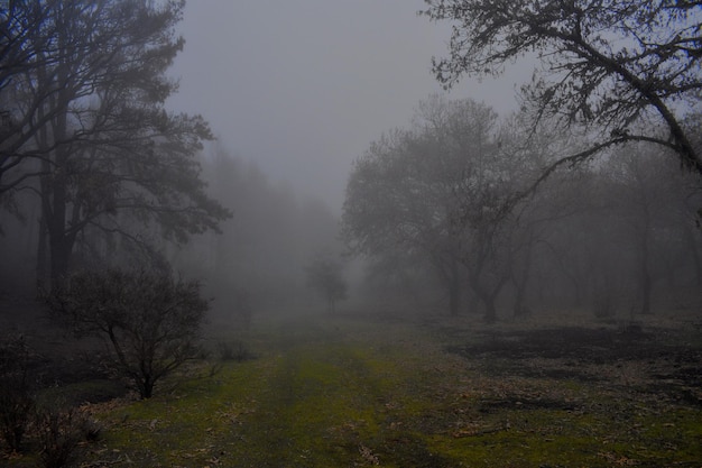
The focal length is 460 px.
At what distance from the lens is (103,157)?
70.7 feet

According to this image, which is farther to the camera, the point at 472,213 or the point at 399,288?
the point at 399,288

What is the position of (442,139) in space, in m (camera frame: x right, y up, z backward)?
(5.73, 5.91, -29.09)

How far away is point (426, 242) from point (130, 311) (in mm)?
23457

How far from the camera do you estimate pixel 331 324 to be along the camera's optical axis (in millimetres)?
30969

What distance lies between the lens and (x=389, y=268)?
38406 mm

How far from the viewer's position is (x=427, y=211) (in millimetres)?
31375

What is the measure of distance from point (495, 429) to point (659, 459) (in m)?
2.29

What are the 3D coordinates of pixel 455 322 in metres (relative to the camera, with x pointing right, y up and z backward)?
(6.32, -5.34, -27.98)

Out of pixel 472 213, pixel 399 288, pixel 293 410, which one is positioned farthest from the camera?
pixel 399 288

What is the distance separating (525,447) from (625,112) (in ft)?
23.9

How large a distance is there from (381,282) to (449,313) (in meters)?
15.9

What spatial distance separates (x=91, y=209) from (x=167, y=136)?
479 centimetres

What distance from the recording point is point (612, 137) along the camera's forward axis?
10.2 m

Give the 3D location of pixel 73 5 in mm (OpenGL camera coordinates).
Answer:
(-9889, 8151, -16531)

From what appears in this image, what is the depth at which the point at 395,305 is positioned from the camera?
47.7 metres

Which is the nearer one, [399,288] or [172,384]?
[172,384]

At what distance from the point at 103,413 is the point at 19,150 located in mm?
18543

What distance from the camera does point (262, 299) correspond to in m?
55.2

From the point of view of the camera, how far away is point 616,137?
1024cm

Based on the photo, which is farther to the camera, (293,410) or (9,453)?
(293,410)

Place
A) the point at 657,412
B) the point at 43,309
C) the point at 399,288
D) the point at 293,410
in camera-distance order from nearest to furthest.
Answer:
the point at 657,412, the point at 293,410, the point at 43,309, the point at 399,288

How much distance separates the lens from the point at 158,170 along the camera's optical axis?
21.9 metres
